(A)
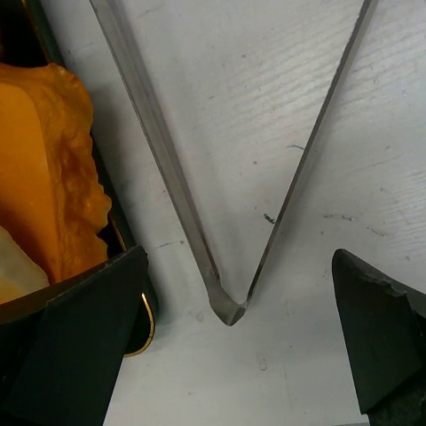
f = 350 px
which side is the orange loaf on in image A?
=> left
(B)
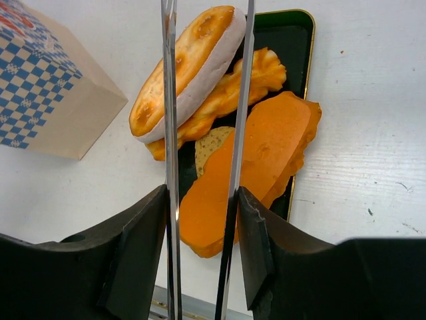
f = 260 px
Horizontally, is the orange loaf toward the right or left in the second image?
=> right
